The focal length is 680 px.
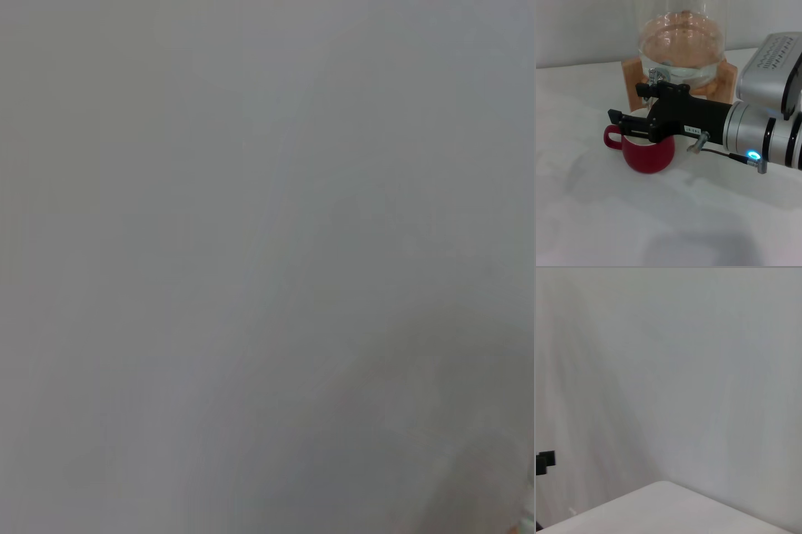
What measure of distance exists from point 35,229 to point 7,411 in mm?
126

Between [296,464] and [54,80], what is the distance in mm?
349

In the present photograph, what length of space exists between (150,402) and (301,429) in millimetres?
131

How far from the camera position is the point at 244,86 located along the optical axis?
0.506 metres

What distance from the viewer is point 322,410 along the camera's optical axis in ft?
1.851

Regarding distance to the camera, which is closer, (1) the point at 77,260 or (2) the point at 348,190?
(1) the point at 77,260

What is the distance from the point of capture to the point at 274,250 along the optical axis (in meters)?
0.530

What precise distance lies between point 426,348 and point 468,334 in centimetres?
4.6

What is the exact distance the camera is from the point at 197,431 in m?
0.519

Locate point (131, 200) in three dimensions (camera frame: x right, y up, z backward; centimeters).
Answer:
(-9.7, 4.7, -47.8)

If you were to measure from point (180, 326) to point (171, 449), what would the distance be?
0.095 m

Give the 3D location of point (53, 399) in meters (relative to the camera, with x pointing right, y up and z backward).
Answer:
(-0.150, -0.093, -0.470)

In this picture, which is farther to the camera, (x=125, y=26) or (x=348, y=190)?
(x=348, y=190)

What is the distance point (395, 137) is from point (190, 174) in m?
0.180

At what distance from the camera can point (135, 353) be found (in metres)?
0.492

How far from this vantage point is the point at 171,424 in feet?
1.672

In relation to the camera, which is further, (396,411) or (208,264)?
(396,411)

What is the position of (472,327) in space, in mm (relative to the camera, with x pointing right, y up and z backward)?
(183, -55, -620)

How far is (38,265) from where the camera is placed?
0.457 meters

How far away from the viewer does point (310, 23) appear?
52.4cm

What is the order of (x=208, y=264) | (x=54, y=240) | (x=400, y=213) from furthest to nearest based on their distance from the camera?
(x=400, y=213)
(x=208, y=264)
(x=54, y=240)

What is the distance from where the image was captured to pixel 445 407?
61.8 cm

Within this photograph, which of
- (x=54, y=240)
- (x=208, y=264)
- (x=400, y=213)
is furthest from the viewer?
(x=400, y=213)
